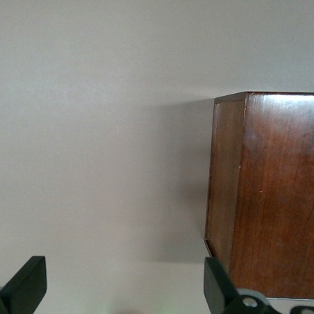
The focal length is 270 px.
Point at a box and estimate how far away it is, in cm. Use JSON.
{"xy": [292, 195], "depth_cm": 42.2}
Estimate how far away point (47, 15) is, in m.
0.580
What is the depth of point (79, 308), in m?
0.729
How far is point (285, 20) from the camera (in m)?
0.562
